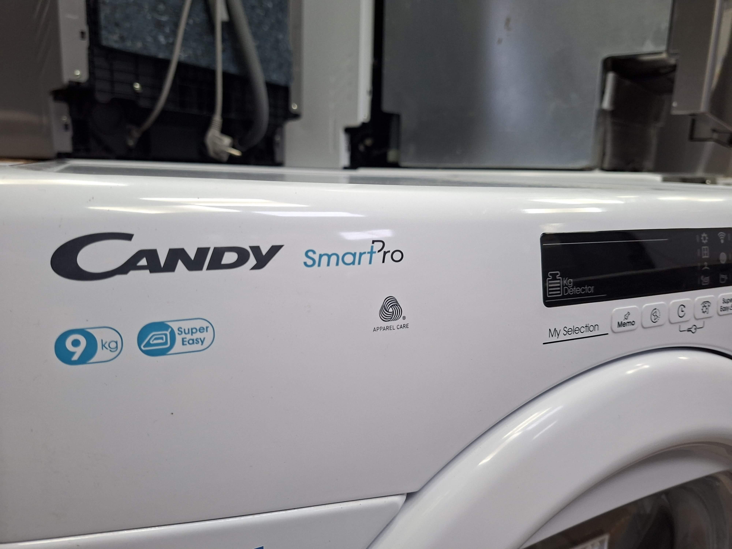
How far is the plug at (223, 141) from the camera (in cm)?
70.0
